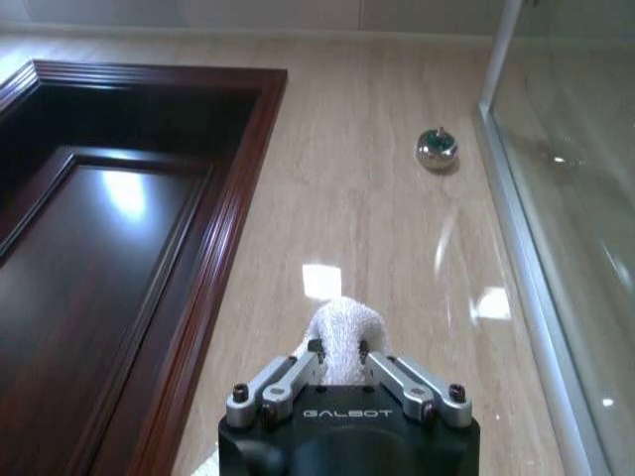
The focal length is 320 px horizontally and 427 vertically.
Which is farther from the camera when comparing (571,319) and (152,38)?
(152,38)

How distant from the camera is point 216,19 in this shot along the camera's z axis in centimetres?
102.0

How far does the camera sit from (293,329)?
0.482 meters

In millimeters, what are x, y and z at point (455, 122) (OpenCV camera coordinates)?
(326, -221, 764)

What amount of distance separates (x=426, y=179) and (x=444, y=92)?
0.291 m

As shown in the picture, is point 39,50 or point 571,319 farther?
point 39,50

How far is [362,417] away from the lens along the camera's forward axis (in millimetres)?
124

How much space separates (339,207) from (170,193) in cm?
46.0

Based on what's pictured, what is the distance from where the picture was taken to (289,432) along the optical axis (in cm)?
11.6

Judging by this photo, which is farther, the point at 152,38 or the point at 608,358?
the point at 152,38

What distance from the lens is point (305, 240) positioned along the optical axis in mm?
576

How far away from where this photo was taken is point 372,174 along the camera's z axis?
0.668 m

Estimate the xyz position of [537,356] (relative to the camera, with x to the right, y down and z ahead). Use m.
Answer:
(0.301, 0.117, 0.438)

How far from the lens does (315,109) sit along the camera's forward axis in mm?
803

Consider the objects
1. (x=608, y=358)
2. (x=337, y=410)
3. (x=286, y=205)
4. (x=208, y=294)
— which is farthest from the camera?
(x=286, y=205)

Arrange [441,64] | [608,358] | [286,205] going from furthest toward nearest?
[441,64] → [286,205] → [608,358]

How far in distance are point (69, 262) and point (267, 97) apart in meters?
0.535

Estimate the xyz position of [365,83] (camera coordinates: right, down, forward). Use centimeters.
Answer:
(12.2, -32.8, 86.3)

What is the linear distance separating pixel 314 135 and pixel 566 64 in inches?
19.32

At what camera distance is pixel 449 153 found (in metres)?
0.668

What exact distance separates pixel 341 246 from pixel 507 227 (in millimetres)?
295

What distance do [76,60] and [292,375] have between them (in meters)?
1.197

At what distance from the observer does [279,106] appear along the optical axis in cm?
81.4
